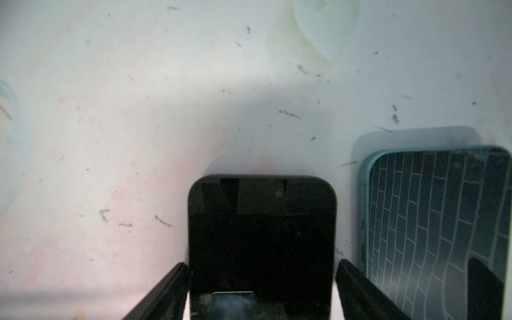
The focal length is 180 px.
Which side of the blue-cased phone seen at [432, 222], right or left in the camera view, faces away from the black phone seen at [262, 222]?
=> right
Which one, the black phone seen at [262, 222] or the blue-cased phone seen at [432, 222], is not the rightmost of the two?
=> the black phone
